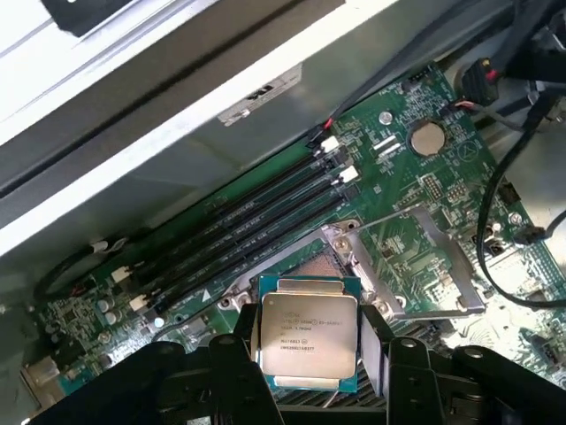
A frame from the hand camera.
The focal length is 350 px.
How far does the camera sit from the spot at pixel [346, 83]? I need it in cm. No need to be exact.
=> 16 cm
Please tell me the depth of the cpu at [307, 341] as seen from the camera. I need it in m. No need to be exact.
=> 0.14 m
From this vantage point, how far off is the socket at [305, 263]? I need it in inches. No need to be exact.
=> 9 in
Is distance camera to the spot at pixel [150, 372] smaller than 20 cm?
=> Yes
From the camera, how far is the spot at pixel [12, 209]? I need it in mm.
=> 71 mm
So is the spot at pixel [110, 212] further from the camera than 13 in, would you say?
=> No
